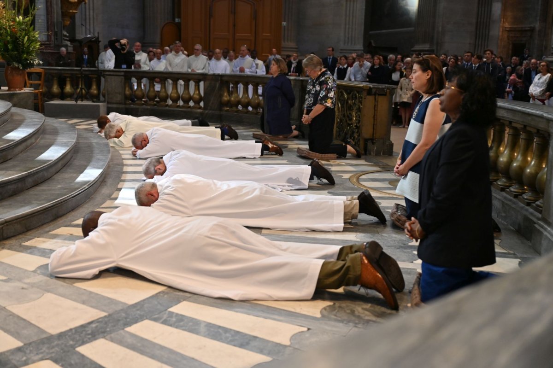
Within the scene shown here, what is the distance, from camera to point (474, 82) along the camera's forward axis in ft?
11.2

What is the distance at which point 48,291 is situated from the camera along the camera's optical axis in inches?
165

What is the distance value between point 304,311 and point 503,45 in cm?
2210

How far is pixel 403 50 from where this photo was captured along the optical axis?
26.8 meters

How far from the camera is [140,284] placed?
14.3ft

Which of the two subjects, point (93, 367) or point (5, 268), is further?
point (5, 268)

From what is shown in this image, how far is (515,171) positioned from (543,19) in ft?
62.4

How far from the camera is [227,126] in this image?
36.9 feet

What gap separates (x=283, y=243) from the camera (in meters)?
4.56

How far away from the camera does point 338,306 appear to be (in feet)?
13.2

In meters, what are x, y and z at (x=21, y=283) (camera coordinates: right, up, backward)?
(-1.80, -0.70, -4.36)

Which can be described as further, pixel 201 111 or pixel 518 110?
pixel 201 111

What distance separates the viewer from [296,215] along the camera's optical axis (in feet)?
19.5

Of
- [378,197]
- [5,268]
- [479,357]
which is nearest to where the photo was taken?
[479,357]

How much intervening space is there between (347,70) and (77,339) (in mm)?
15678

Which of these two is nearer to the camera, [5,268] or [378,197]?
[5,268]

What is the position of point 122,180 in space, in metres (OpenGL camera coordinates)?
(-2.08, 0.05, -8.34)

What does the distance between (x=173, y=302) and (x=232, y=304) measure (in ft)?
1.27

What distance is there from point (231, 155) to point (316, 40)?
14995 mm

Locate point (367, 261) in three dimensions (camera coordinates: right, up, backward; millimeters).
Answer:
(589, -501, -3984)

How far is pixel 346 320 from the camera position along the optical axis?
3793 millimetres

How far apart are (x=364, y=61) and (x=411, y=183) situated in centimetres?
1273

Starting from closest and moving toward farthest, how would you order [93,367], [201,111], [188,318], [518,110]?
[93,367], [188,318], [518,110], [201,111]
